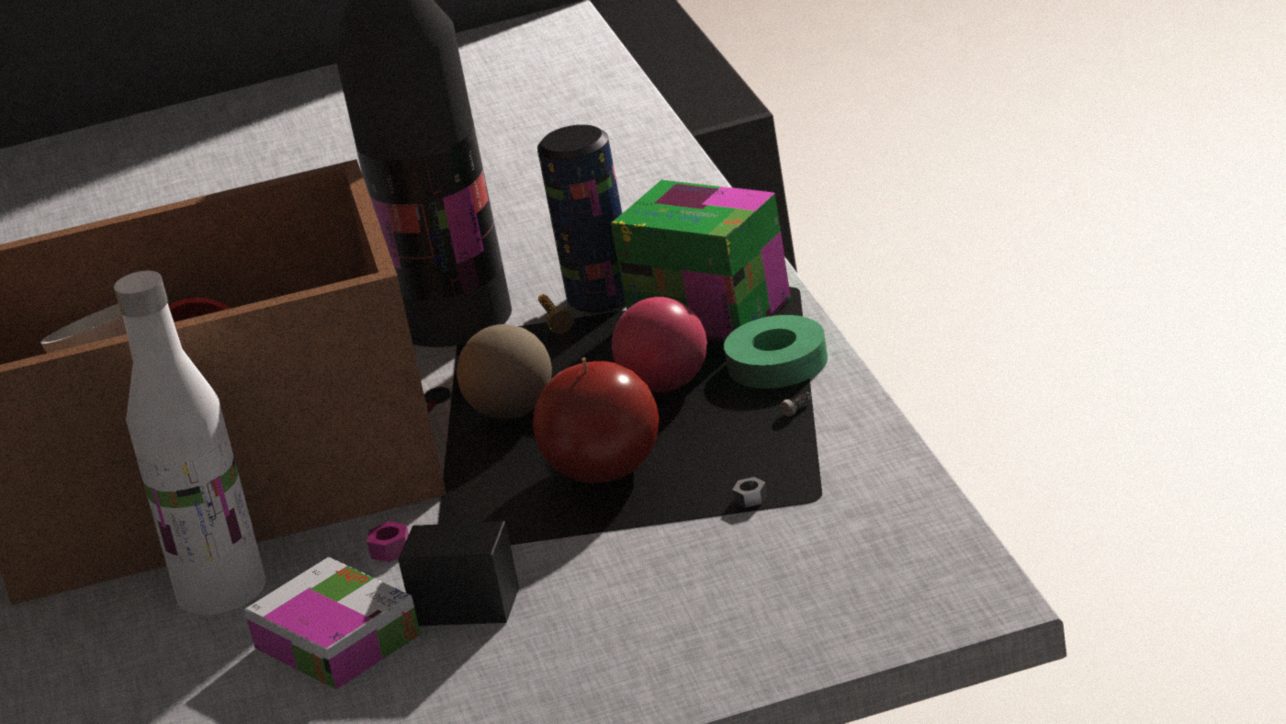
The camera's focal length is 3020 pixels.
[request] How far would I have to move to get from the nut near (387, 541) to the key near (436, 397) in a straight line (meters)?
[reply] 0.21
[request] How far would I have to move to get from the spot at pixel (645, 367) to the block near (459, 573) in a straight line (meters)?
[reply] 0.27
[request] How far would I have to move to get from the spot at pixel (59, 155) to the spot at pixel (332, 363) in a straight line (meters)?
[reply] 0.78
[request] How far would I have to move to get from the spot at pixel (691, 186) to the spot at pixel (474, 295) in a straight line (meters)?
[reply] 0.18
[request] How far would I have to move to get from the spot at pixel (455, 188) to the spot at pixel (12, 544) in a straight line (meters)?
[reply] 0.42
